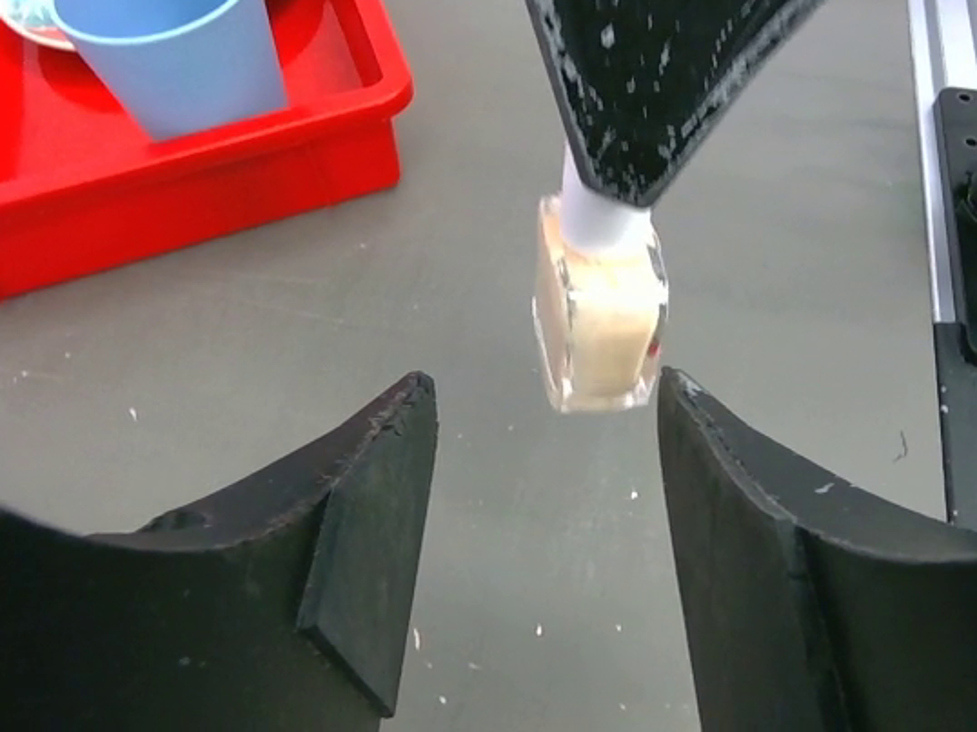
Toward the bottle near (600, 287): must the red tray near (64, 195) shift left or right in the frame?
Answer: Right.
If the fingertips moved straight toward the blue cup and could travel 20 centimeters, would they reach it? Reply YES or NO.
Answer: NO.
So to get the blue cup to the bottle, are we moving it closer to the camera or farther from the camera?
Answer: Closer.
Suppose the red tray near (64, 195) doesn't move. Would the bottle have to travel farther from the camera or closer to the camera to reach it?
Answer: Farther.
